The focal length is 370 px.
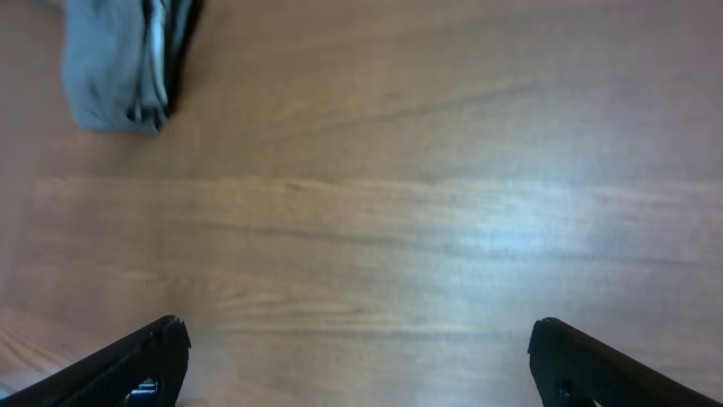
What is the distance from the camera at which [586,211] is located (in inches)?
14.78

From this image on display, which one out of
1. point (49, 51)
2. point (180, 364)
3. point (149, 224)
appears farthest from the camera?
point (49, 51)

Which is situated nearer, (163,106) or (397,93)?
(397,93)

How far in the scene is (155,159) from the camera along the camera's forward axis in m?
0.67

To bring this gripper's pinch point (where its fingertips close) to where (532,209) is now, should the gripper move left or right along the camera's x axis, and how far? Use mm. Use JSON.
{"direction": "right", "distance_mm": 190}

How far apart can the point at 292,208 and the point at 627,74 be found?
430 millimetres

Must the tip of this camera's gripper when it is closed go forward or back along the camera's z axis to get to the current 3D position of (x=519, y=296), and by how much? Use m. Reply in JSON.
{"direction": "forward", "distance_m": 0.290}

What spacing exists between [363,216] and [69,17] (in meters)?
0.71

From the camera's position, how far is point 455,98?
457mm

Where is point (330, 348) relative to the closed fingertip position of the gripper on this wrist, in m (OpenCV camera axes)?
(-0.035, 0.149, 0.365)

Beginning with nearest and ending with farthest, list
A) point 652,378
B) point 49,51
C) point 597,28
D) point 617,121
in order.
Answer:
point 652,378
point 617,121
point 597,28
point 49,51

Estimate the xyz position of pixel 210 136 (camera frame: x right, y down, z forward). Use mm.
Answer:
(-250, -111, 619)

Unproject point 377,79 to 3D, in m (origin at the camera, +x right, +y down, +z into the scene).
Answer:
(0.027, -0.170, 0.509)

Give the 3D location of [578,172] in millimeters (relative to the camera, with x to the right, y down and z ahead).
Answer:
(234, -31, 386)

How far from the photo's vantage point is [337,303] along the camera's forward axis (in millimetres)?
468

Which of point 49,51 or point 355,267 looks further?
point 49,51

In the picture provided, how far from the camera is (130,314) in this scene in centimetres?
61.6

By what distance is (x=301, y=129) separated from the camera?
54.5 cm

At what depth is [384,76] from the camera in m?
0.51

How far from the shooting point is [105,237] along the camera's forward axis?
68.2cm

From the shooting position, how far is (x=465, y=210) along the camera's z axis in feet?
1.39

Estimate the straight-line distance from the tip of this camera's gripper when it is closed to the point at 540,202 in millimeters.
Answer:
361

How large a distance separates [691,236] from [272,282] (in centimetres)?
47.1

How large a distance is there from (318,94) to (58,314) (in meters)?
0.66

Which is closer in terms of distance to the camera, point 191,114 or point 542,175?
point 542,175

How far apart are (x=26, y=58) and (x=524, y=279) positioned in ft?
3.50

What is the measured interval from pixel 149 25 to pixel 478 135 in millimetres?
575
